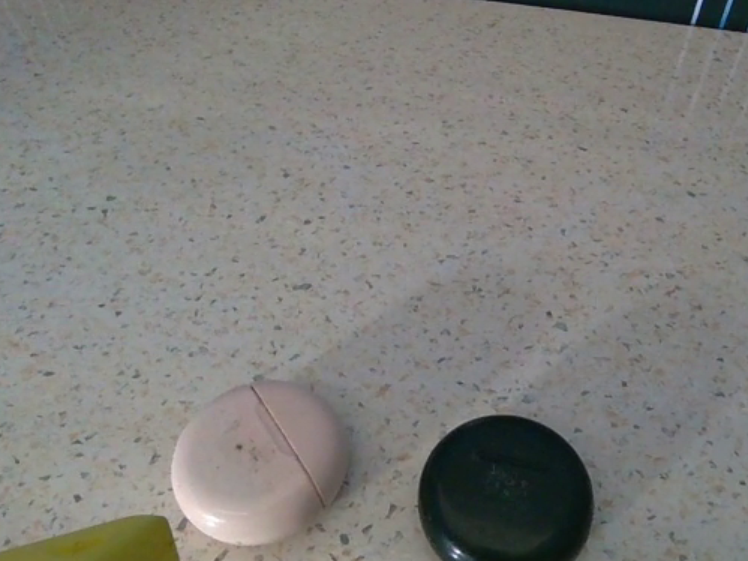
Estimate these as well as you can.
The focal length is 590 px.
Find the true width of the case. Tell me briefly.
0.048 m or so.

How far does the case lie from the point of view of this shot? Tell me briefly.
Approximately 0.161 m.

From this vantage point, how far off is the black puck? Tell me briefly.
0.156 m, roughly.

